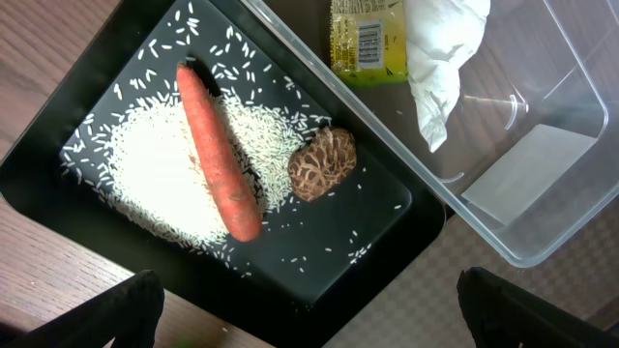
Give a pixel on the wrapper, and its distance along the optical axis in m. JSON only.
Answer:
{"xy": [368, 40], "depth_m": 0.209}

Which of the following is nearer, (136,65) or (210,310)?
(136,65)

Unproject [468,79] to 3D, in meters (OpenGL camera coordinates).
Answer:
(0.131, 0.080, -0.262)

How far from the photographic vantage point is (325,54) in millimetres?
230

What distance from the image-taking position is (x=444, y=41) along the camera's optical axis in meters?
0.223

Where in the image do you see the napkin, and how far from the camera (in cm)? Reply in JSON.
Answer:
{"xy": [440, 48], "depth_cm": 22.6}

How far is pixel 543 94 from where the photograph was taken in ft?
0.911

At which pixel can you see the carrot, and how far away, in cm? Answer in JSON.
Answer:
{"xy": [218, 156], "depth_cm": 22.1}

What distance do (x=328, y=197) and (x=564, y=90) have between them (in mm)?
226

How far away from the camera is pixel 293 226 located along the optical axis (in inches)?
10.96

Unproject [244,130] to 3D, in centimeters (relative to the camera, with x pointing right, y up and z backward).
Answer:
(-5.2, 3.4, -24.1)

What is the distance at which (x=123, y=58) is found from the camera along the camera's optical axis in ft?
0.678

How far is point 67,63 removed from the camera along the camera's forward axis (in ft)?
0.686

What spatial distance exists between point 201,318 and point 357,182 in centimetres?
19.6

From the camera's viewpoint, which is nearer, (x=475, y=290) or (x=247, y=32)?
(x=475, y=290)

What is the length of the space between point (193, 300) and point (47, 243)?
0.126 meters

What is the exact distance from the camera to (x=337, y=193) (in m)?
0.275

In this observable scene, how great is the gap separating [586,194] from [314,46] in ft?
0.710

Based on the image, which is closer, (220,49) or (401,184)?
(220,49)

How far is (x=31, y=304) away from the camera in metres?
0.262
